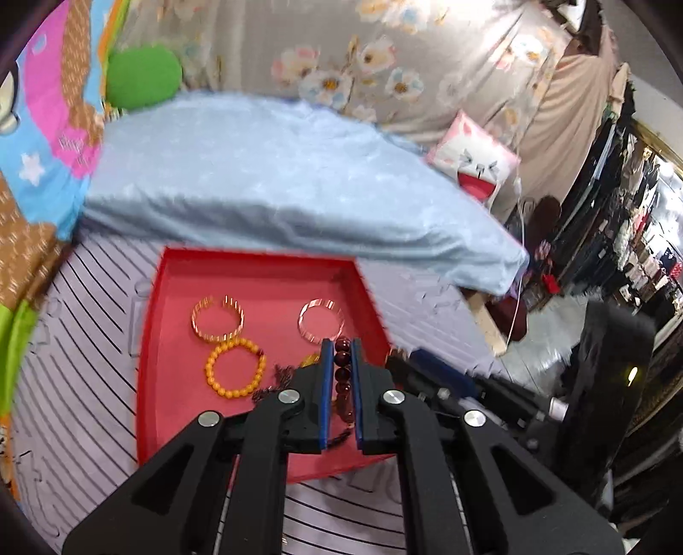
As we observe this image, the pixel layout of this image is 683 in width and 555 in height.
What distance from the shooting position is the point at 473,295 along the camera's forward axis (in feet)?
2.282

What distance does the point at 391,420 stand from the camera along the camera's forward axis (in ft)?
0.232

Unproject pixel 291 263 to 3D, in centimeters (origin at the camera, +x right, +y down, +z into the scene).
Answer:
(-6.1, -1.8, 31.8)

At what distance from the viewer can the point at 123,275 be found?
0.811 feet

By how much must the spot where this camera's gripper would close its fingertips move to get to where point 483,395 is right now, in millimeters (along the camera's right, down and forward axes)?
(96, 44, 14)

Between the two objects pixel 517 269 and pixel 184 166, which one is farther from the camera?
pixel 517 269

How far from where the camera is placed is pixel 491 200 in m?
1.005

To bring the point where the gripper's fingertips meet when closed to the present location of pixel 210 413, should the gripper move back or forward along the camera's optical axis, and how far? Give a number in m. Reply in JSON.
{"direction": "back", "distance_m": 0.064}

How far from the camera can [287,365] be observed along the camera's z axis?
0.258m

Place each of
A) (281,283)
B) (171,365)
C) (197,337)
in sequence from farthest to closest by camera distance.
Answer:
(281,283), (197,337), (171,365)

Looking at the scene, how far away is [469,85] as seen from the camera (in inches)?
34.40

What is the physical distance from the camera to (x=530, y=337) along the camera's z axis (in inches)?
74.74

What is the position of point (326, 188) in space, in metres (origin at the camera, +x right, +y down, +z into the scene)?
(-0.028, -0.175, 0.496)

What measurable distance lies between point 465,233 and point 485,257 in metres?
0.087

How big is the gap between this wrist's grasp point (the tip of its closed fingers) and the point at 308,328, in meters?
0.175

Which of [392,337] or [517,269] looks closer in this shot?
[392,337]

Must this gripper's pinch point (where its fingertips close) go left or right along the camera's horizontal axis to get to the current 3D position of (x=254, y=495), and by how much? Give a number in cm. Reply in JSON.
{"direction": "left", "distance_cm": 1.8}

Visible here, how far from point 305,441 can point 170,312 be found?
25.3 centimetres

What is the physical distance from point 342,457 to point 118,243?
39.2 cm

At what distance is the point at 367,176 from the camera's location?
2.075 ft

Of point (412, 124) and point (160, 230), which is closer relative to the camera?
point (160, 230)

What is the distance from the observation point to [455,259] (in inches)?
23.29

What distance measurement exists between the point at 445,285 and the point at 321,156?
1.439ft

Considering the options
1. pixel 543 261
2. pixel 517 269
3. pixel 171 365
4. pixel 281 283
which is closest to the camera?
pixel 171 365

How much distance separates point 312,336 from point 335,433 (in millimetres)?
114

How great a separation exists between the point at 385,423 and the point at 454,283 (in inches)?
23.35

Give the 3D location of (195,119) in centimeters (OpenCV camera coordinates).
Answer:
(-42.2, -45.9, 57.2)
